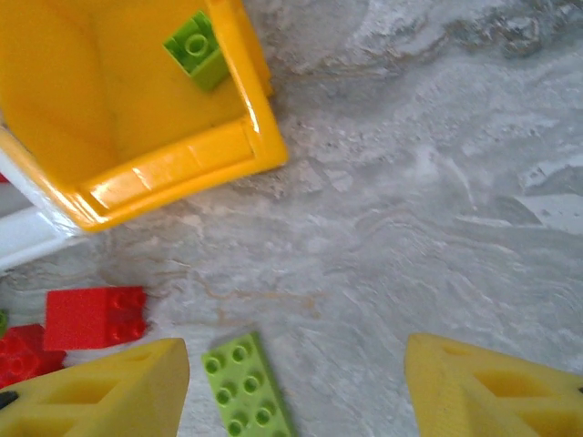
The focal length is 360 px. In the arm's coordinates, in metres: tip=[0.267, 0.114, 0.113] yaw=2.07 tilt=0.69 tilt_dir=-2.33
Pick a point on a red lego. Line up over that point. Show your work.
Red lego: pixel (92, 318)
Spot straight below the gripper: (343, 323)
Error right in the image ≈ -0.126 m
Error up in the image ≈ 0.004 m
Image right, in the arm's axes = (cos(yaw), sin(yaw)) = (cos(2.07), sin(2.07)) = (-0.479, 0.878)
Image up, in the arm's axes = (-sin(yaw), cos(yaw)) = (-0.878, -0.479)
Move = error right × image right + error up × image up = -0.126 × (-0.479, 0.878) + 0.004 × (-0.878, -0.479) = (0.057, -0.113) m
New position = tip + move = (0.267, 0.114) + (0.057, -0.113) = (0.324, 0.001) m
Distance to move = √(0.057² + (-0.113)²) = 0.127 m
Lined up already (within 0.02 m)? 0.127 ≥ 0.02, so no
